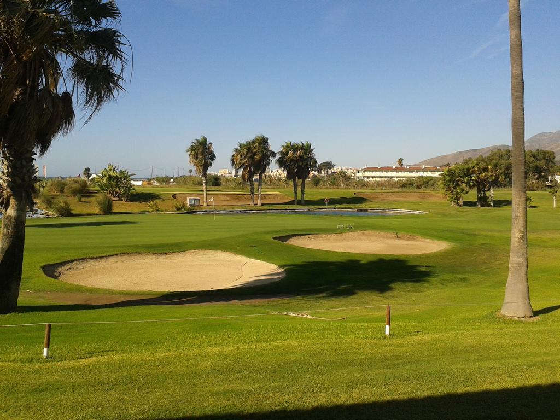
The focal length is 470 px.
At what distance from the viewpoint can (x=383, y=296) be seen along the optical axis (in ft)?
62.4

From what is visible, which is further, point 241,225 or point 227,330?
point 241,225

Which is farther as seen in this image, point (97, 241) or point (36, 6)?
point (97, 241)

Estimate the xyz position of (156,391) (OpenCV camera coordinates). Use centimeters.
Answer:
(-190, 278, 722)

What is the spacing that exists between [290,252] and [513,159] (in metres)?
15.6

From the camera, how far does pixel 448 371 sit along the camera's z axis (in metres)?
8.25

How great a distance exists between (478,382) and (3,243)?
13.2 meters

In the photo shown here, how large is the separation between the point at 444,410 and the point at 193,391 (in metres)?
3.70

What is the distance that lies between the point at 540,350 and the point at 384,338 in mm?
3116

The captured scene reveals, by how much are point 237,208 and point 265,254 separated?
4612 cm

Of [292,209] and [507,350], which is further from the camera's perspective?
[292,209]

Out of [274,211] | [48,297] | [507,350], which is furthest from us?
[274,211]

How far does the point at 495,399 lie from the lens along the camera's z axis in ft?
23.0

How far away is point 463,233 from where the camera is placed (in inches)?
1436

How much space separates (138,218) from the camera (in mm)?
48031

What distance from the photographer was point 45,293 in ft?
59.4

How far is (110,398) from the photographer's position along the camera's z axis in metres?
6.95

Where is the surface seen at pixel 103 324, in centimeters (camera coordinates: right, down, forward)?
(-449, 289, 1196)

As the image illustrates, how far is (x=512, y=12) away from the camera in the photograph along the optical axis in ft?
43.4

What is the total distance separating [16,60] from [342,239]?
26108 mm

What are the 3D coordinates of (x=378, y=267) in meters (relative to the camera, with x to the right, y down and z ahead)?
(5.17, 2.99, 24.69)

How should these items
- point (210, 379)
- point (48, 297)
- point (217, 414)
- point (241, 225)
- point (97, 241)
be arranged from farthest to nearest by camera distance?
point (241, 225) > point (97, 241) > point (48, 297) > point (210, 379) > point (217, 414)

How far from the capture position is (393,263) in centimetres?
2567
